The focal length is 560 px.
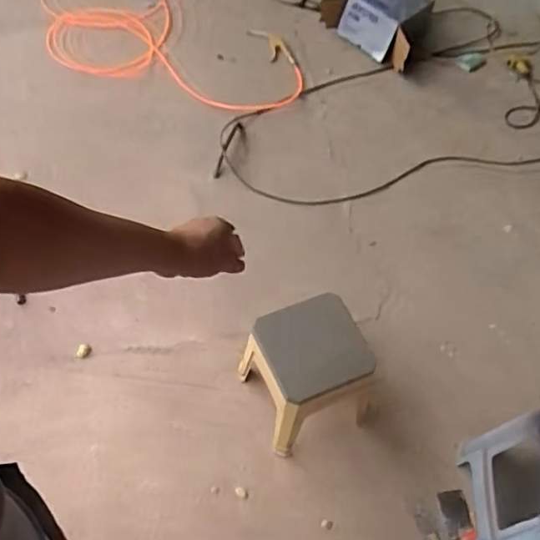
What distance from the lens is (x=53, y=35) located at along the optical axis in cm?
221.3

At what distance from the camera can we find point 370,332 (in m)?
1.673

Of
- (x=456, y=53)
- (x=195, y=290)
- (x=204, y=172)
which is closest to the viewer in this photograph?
(x=195, y=290)

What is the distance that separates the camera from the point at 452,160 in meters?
1.977

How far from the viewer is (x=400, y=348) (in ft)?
5.424

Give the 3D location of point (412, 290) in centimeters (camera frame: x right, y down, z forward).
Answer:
(45.1, 7.0, 176.4)

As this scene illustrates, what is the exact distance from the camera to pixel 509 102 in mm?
2132

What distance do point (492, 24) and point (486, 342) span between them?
4.109ft

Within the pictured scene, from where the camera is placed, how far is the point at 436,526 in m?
1.333

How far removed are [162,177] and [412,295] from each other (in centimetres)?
88.8

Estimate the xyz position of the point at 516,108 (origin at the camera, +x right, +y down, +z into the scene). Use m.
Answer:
(0.894, -0.568, 2.123)

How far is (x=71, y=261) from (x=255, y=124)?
5.226 feet

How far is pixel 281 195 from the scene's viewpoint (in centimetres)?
192.4

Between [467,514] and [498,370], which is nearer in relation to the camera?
[467,514]

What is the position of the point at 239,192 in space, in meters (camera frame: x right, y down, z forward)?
(-0.098, -0.241, 1.934)

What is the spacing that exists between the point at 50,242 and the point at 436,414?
128.6 cm

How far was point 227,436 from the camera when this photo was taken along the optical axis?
146.9 centimetres

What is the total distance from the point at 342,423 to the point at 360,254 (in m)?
0.589

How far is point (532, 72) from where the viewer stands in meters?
2.125

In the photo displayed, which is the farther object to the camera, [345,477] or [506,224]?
[506,224]

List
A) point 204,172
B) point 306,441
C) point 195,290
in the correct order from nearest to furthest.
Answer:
point 306,441 → point 195,290 → point 204,172

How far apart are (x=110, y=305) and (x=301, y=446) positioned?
69.8cm

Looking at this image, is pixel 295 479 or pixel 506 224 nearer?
pixel 295 479
